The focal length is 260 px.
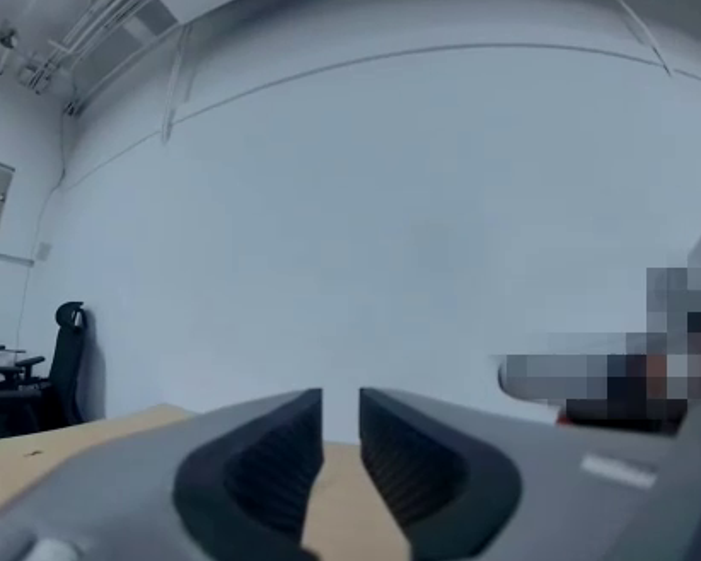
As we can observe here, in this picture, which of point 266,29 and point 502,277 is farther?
point 266,29

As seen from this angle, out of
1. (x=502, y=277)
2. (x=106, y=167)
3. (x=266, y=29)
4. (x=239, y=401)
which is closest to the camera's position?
(x=502, y=277)

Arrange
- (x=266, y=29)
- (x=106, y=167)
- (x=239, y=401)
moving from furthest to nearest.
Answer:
(x=106, y=167) > (x=266, y=29) > (x=239, y=401)

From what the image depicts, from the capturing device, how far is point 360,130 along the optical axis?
31.90 inches

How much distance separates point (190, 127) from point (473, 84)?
129.3 centimetres

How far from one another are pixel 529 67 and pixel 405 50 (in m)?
0.500

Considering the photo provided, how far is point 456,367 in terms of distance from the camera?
64.8 cm

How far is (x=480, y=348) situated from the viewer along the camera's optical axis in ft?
2.100

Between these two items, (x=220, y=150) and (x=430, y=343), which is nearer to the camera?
(x=430, y=343)

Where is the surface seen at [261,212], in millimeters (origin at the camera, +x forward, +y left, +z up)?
(853, 311, 240)

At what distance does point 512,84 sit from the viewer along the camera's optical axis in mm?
710

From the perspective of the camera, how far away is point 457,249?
2.282ft

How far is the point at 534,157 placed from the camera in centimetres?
67.3

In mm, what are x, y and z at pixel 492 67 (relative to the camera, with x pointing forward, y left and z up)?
(733, -552, 792)

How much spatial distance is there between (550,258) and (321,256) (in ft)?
2.193

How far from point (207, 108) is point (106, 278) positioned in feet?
3.463

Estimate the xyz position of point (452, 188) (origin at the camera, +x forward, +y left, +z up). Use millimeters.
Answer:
(721, -309, 272)

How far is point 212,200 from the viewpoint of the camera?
91.8 centimetres

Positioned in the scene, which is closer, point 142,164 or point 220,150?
point 220,150

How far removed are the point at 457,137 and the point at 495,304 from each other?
20.90 inches

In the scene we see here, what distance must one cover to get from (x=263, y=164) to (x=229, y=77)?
730 mm

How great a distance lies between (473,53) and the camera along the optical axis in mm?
753

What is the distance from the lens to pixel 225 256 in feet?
2.835
